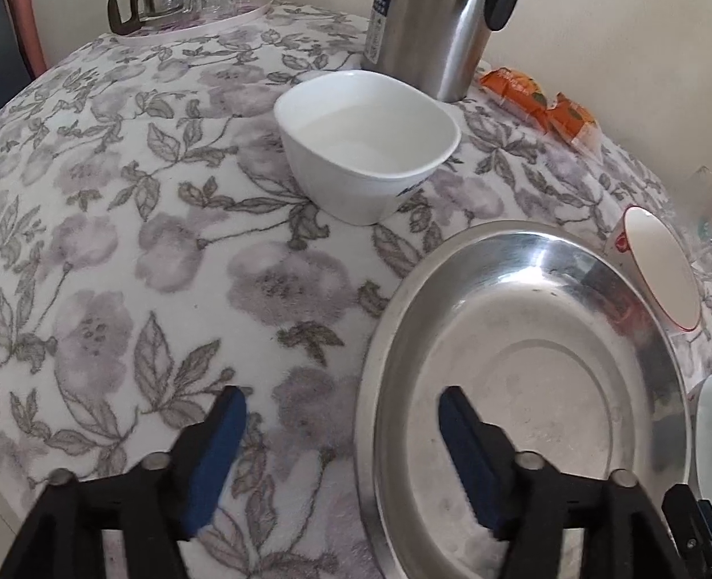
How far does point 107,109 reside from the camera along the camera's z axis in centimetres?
26.2

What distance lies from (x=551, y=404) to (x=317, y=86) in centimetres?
25.3

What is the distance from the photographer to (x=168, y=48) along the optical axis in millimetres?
334

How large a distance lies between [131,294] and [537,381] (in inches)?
9.73

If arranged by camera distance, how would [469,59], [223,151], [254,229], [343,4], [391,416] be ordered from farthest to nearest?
[343,4]
[469,59]
[223,151]
[254,229]
[391,416]

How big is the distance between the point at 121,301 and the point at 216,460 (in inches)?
6.13

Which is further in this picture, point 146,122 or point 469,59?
point 469,59

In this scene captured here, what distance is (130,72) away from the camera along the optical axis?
30.2cm

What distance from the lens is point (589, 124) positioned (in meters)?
0.313

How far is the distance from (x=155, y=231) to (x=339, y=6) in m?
0.508

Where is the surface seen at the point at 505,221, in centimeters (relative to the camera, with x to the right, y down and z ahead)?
(8.4, -3.8, 18.2)

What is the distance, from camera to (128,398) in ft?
0.521

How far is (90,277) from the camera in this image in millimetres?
185

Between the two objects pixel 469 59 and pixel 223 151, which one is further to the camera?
pixel 469 59

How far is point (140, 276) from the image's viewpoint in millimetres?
192

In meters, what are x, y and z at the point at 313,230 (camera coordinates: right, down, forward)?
(-0.028, -0.039, 0.227)

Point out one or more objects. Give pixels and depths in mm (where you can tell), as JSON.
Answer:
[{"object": "round stainless-steel plate", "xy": [524, 366], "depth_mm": 177}, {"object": "steel thermos jug", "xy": [433, 0]}]

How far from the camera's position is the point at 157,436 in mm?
153
